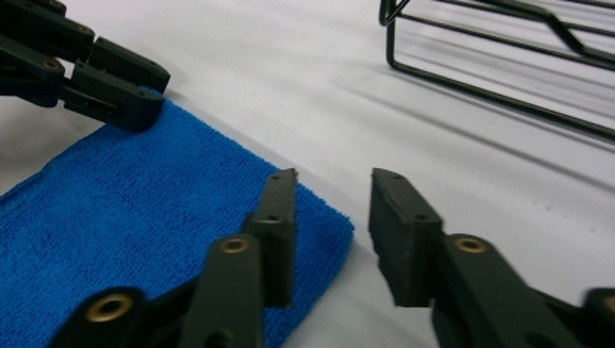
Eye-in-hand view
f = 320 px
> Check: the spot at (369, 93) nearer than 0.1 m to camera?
no
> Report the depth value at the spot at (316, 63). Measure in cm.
approximately 19.0 cm
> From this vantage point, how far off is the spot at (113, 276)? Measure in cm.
approximately 11.9 cm
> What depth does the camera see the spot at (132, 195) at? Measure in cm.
approximately 14.9 cm
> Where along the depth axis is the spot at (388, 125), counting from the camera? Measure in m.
approximately 0.158 m
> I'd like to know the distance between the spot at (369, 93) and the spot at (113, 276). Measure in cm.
approximately 14.5 cm
